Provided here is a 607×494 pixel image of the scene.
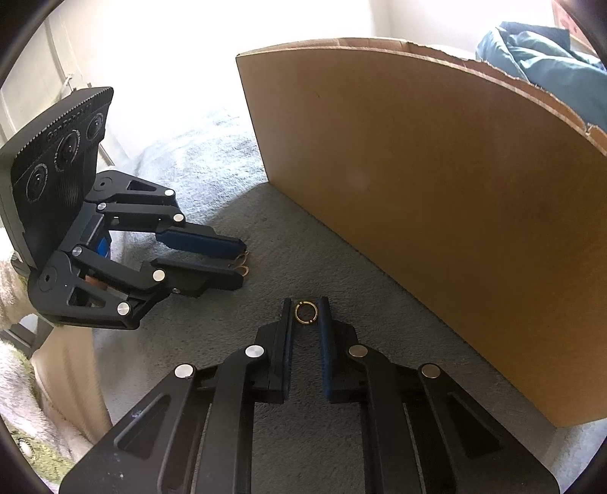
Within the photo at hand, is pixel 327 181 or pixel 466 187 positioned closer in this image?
pixel 466 187

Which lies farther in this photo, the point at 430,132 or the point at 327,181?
the point at 327,181

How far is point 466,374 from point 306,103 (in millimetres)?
162

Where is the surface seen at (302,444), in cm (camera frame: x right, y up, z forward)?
(-0.4, -9.2, 8.3)

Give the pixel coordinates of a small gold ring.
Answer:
[305,312]

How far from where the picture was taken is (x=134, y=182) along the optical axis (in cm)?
14.4

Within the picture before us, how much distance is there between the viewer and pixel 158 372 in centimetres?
10.9

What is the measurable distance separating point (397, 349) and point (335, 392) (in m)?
0.058

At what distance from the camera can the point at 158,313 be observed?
5.31 inches

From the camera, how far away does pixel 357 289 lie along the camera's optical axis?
132mm

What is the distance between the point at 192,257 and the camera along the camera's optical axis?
6.25 inches

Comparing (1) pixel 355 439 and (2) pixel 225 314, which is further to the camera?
(2) pixel 225 314

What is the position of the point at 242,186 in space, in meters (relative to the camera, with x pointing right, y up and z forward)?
(-0.062, 0.059, 0.202)

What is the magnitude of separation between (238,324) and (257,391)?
68 millimetres

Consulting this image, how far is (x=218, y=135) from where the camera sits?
11.40 inches

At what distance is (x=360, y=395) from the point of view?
6.4cm

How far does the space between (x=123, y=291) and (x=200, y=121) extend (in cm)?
39.0

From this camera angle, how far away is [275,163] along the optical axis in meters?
0.167
